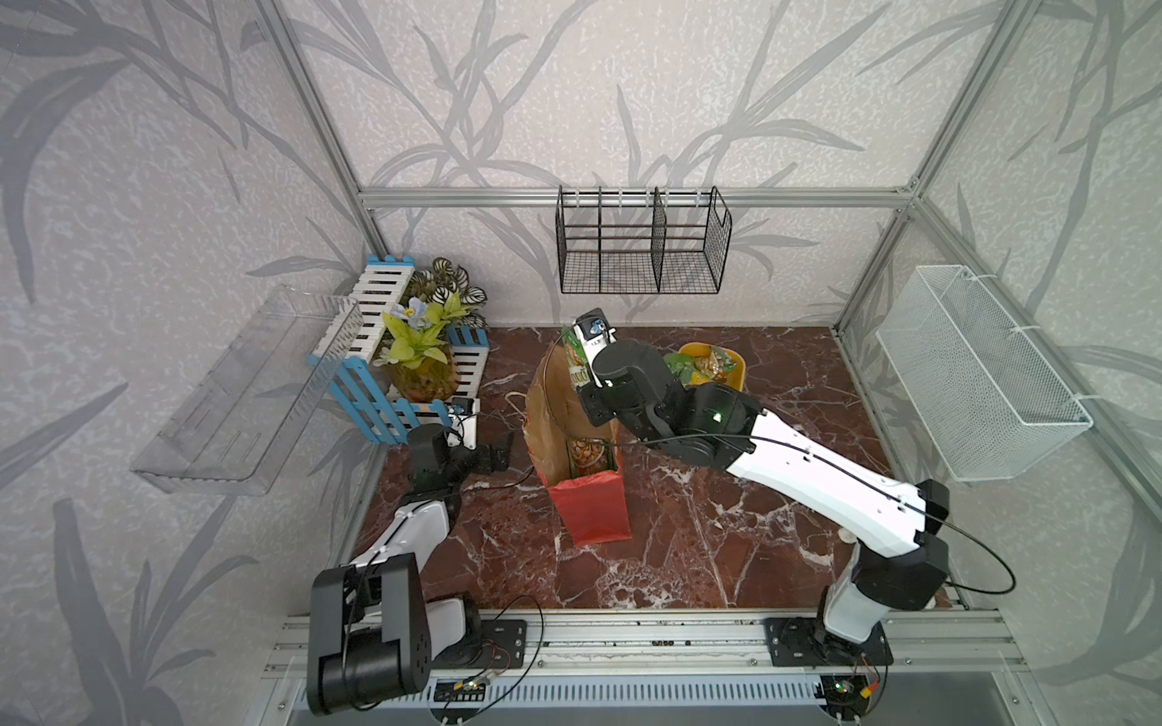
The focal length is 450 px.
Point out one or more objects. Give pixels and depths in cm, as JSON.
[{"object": "green soup packet front", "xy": [589, 455], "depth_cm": 95.9}, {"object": "blue white slatted rack", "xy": [344, 362], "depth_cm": 79.3}, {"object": "clear acrylic shelf", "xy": [239, 427], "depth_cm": 68.5}, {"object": "glass vase with plants", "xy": [439, 294], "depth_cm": 89.9}, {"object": "black wire basket", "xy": [608, 241], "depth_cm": 108.3}, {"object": "aluminium front rail", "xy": [537, 644], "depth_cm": 75.8}]
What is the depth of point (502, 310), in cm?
123.5
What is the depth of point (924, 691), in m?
0.713
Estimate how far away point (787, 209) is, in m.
1.023
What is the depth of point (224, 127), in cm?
65.5
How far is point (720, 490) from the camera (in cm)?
93.3
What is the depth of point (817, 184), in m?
0.973
